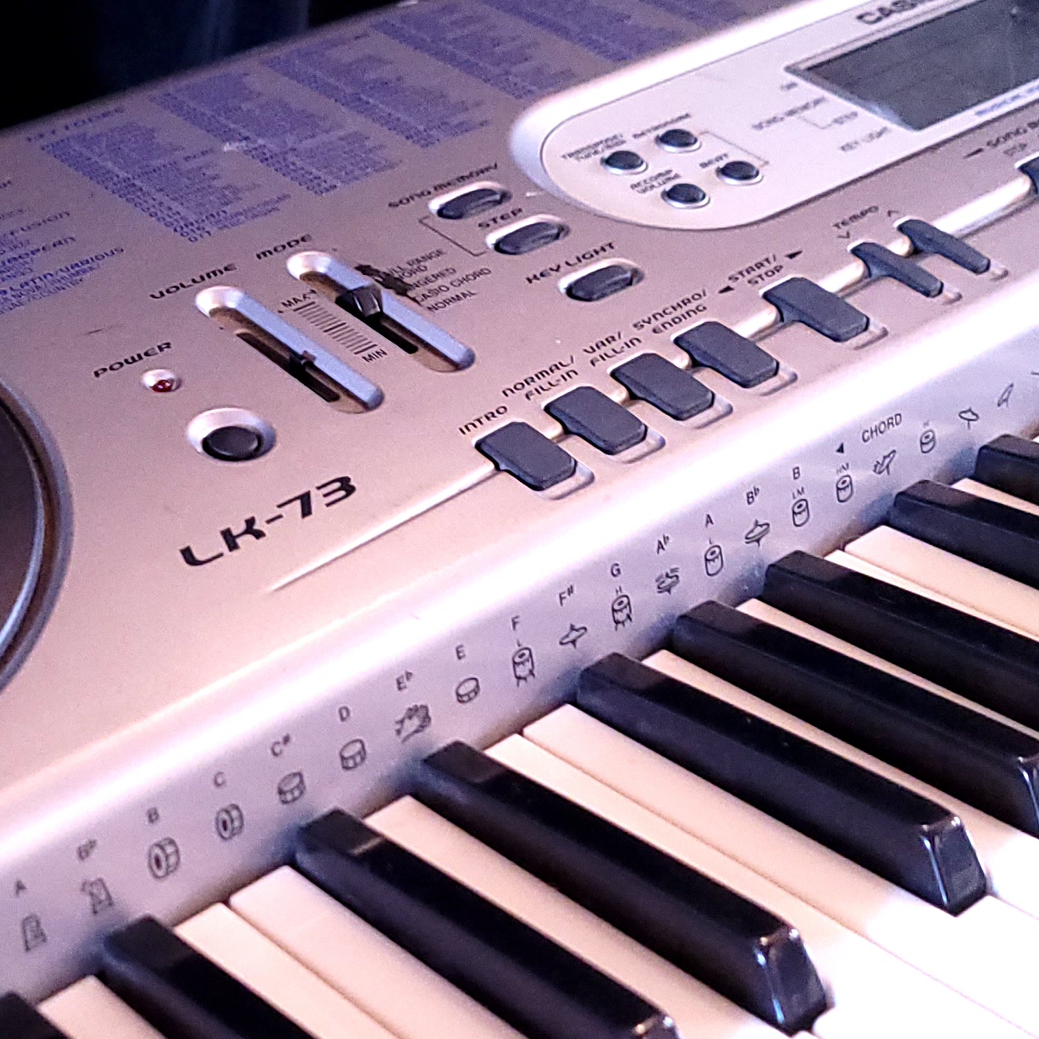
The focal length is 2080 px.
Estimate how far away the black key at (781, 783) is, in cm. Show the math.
Opposite edges: (591, 666), (989, 884)
Physical span: about 8.1 cm
Apparent span = sqrt((989 - 591)^2 + (884 - 666)^2) = 454 px
Depth = focal length * physical span / apparent span = 2080 * 8.1 / 454 = 37.1 cm
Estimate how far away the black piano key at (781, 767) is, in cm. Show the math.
Opposite edges: (591, 665), (989, 885)
Physical span: about 8.1 cm
Apparent span = sqrt((989 - 591)^2 + (885 - 665)^2) = 455 px
Depth = focal length * physical span / apparent span = 2080 * 8.1 / 455 = 37.0 cm
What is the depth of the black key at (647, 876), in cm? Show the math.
Opposite edges: (430, 754), (827, 1005)
Physical span: about 7.9 cm
Apparent span = sqrt((827 - 430)^2 + (1005 - 754)^2) = 470 px
Depth = focal length * physical span / apparent span = 2080 * 7.9 / 470 = 35.0 cm
